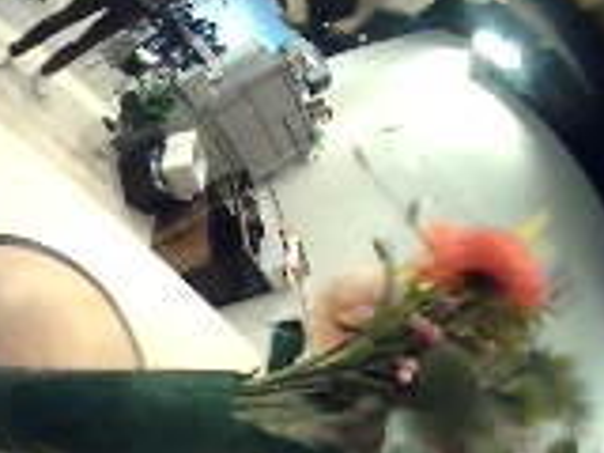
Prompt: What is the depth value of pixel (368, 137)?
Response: roughly 2.54 m

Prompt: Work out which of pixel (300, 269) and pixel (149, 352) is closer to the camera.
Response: pixel (149, 352)

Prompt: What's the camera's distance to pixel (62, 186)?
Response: roughly 0.37 m

